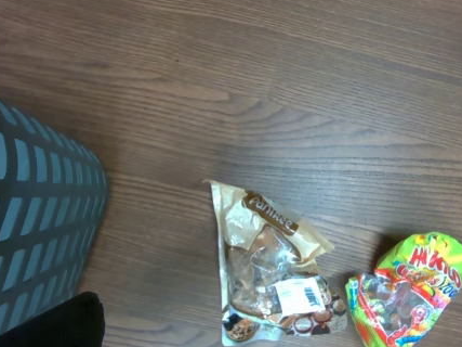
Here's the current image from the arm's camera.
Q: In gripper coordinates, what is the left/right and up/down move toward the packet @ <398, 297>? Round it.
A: right 13 cm and down 22 cm
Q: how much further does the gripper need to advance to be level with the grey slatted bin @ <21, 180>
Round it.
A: about 12 cm
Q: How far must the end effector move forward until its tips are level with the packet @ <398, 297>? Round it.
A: about 23 cm
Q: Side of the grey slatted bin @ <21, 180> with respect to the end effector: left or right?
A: left
